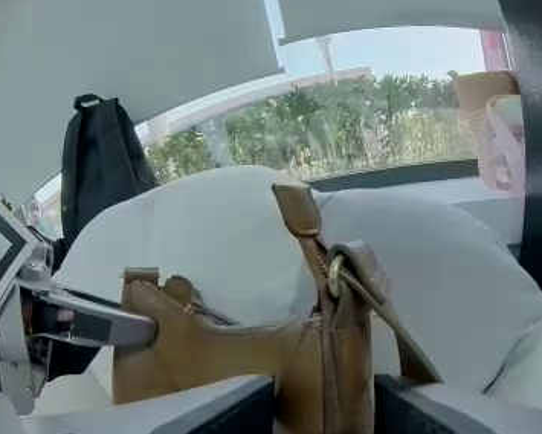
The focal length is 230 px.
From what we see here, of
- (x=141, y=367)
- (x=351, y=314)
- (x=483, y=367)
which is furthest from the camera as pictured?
(x=141, y=367)

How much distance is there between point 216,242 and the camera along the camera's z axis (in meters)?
0.267

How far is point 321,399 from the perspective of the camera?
74mm

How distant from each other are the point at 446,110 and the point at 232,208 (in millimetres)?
680

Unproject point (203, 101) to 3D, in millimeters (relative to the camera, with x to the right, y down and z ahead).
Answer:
(-206, -343, 681)

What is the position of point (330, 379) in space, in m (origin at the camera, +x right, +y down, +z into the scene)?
(0.022, 0.065, 0.075)

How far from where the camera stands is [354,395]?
0.071m

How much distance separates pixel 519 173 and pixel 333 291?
0.456 m

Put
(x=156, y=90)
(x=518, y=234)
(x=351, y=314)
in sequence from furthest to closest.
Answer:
(x=156, y=90) → (x=518, y=234) → (x=351, y=314)

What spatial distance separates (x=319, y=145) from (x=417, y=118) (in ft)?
0.994

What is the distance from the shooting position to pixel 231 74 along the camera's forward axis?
2.070 feet

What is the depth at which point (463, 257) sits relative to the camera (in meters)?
0.144

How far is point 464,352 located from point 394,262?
0.310 ft

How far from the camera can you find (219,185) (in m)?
0.304

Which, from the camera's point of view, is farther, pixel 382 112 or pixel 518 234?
pixel 382 112

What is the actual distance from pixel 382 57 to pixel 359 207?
1.932 ft

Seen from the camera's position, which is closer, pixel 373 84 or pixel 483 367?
pixel 483 367

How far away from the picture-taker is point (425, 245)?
0.545 feet

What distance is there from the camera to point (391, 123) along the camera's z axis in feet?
1.978

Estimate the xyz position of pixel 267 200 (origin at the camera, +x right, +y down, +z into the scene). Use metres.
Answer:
(-0.004, -0.018, 0.267)

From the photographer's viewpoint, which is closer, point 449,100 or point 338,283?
point 338,283

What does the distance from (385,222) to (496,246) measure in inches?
4.19

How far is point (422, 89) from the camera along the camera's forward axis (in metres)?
0.549
